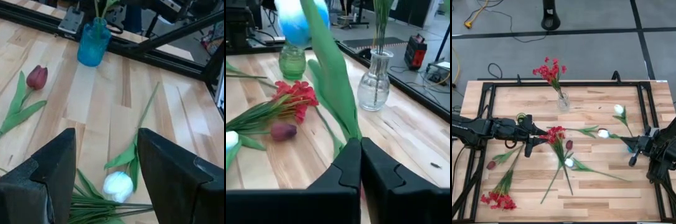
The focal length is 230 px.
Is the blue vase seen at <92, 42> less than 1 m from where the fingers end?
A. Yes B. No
A

